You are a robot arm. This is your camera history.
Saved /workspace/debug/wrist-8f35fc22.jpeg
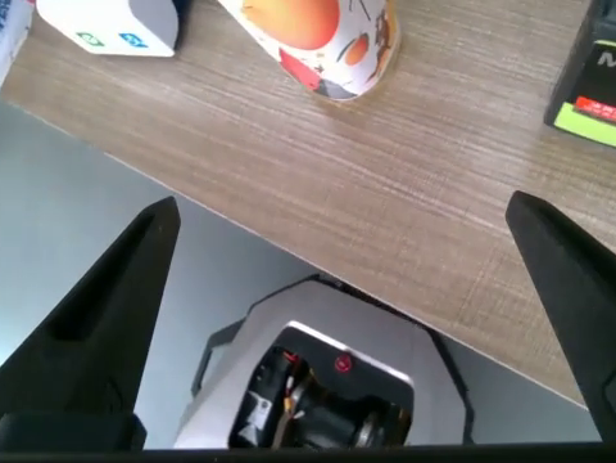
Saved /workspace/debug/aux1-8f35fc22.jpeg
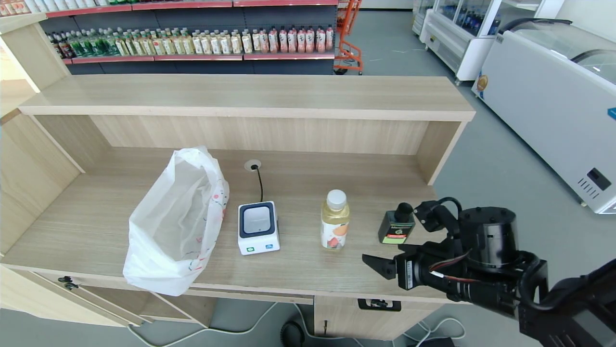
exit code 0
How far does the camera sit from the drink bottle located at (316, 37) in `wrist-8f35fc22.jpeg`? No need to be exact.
Roughly 196 millimetres

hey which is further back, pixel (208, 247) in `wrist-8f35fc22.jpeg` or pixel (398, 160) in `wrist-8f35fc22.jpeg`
Pixel (208, 247) in `wrist-8f35fc22.jpeg`

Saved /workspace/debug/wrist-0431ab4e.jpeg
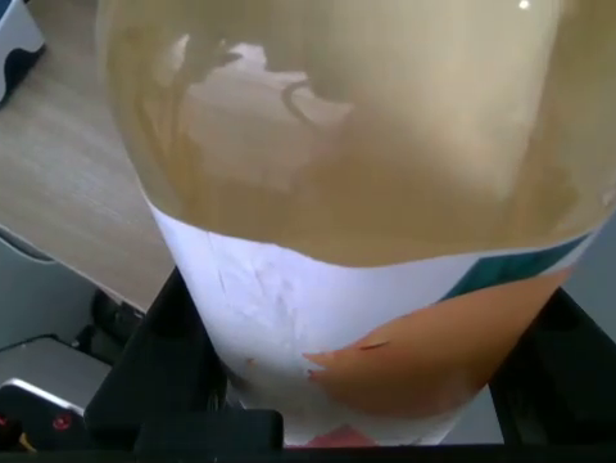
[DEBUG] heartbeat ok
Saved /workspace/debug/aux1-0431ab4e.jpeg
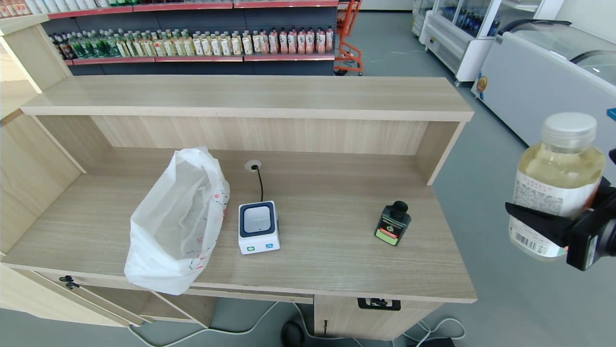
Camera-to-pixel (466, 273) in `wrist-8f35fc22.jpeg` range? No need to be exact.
Roughly 232 millimetres

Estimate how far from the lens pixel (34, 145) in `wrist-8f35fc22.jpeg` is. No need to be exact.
Roughly 1414 millimetres

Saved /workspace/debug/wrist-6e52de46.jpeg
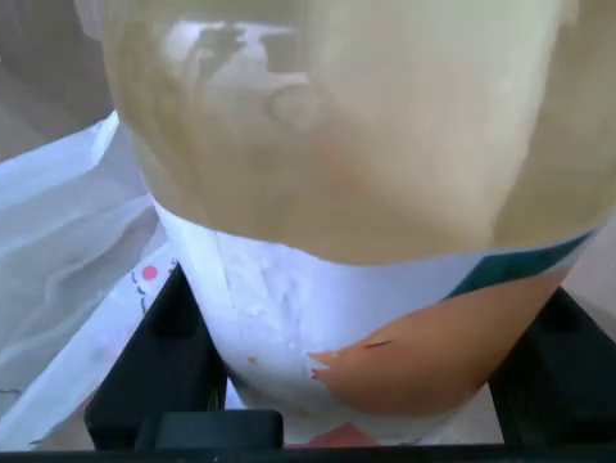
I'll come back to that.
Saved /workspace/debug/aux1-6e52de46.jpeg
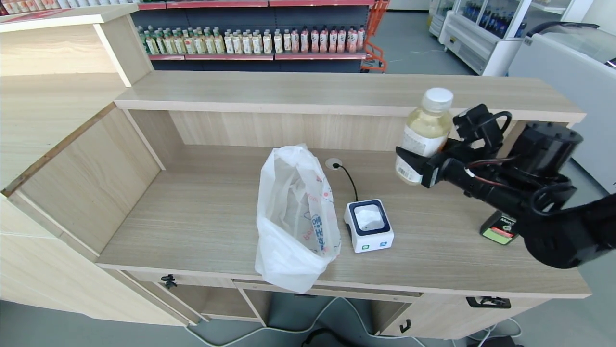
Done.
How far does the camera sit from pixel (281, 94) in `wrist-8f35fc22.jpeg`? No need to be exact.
Roughly 282 millimetres

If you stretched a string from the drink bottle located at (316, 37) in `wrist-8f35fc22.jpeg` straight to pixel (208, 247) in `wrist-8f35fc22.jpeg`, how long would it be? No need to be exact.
Roughly 974 millimetres

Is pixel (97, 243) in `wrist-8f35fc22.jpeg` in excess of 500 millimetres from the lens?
Yes

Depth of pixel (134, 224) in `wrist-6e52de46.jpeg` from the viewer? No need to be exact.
Roughly 390 millimetres

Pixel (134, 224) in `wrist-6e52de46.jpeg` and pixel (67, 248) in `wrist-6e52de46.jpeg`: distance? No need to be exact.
Roughly 60 millimetres

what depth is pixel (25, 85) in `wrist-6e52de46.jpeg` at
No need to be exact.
Roughly 601 millimetres

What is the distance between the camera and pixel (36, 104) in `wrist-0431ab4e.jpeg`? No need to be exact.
Roughly 450 millimetres

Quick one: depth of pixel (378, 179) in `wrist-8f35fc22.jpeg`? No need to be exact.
Roughly 253 millimetres

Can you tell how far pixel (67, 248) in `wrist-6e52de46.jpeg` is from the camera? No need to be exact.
Roughly 352 millimetres

